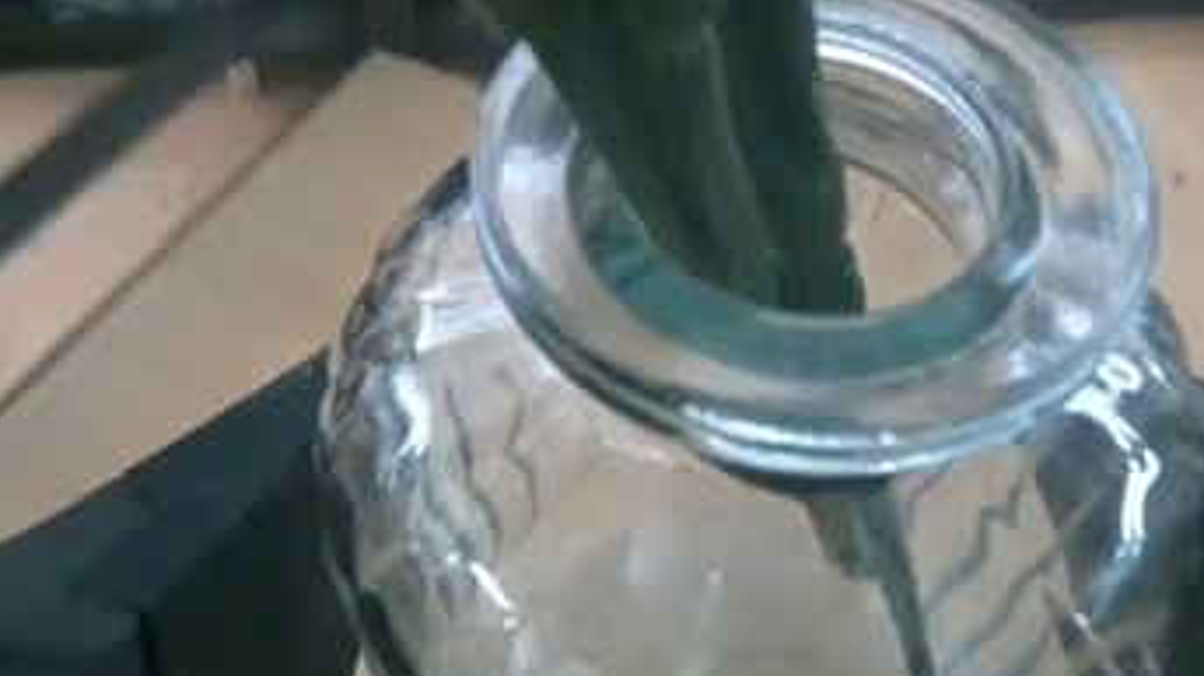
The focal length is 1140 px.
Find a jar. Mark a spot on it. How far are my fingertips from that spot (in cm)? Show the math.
Where the fingertips would meet: pixel (723, 396), depth ≈ 10.9 cm
Jar: pixel (761, 555), depth ≈ 7.5 cm
Forward = object depth - fingertip depth = 7.5 - 10.9 = -3.4 cm
Right of the fingertips ≈ -0.1 cm
Down from the fingertips ≈ 0.5 cm
Straight-line distance = √(forward² + right² + down²) = √((-3.4)² + (-0.1)² + 0.5²) = 3.4 cm
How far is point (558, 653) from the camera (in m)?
0.076
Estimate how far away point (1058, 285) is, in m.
0.076
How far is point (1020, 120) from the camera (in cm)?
8.2
